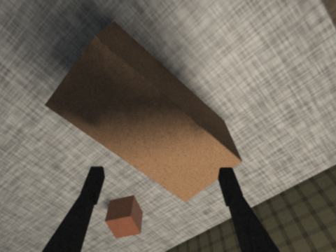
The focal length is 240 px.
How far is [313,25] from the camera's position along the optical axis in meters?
0.238

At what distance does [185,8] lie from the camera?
0.746 feet

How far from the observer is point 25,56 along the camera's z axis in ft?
0.808

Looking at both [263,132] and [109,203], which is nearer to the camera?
[263,132]

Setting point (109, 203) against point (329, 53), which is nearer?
point (329, 53)

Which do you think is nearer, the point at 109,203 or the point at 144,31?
the point at 144,31

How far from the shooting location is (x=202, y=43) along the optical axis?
0.799 ft

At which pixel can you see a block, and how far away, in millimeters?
(124, 217), 317 millimeters

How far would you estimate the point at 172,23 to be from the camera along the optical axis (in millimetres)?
234

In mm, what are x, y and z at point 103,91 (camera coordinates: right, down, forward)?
(-50, -26, 184)

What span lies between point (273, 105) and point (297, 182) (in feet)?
0.426

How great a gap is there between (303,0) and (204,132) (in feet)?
0.502

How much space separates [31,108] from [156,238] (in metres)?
0.281

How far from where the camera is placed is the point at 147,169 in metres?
0.223

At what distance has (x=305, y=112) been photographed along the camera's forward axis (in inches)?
11.22

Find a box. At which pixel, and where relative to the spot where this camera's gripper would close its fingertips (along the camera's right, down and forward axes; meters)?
(144,114), offset (-0.015, -0.041, 0.034)

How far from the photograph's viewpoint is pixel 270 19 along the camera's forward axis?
0.234 metres

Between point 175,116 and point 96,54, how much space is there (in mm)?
76

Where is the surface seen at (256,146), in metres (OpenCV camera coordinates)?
(0.111, 0.026, 0.308)
